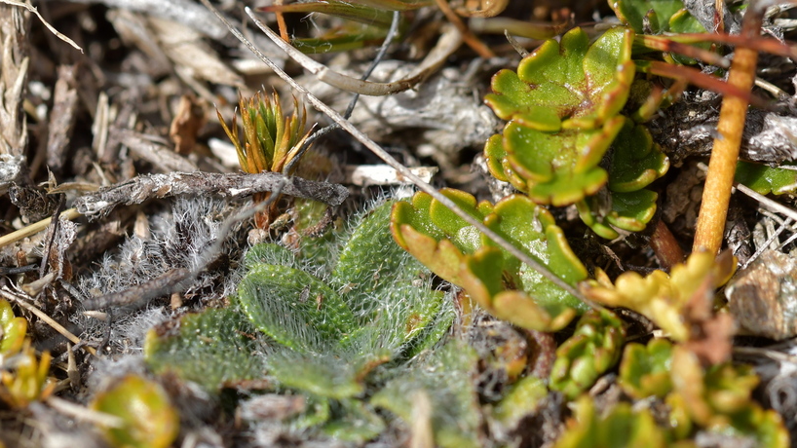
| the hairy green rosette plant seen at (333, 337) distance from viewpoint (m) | 0.069 |
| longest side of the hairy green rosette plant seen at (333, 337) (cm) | 2.0 |
